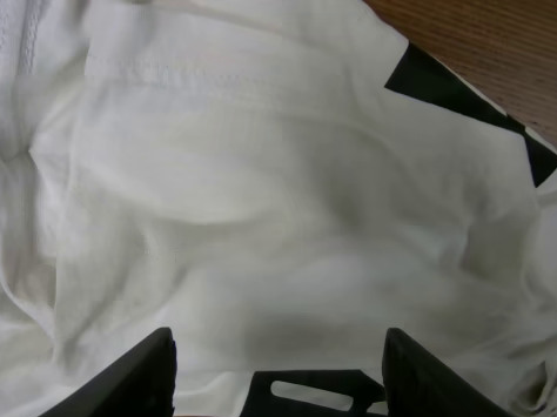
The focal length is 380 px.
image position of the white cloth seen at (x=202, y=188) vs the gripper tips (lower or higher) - higher
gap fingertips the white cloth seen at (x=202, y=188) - 7.6cm
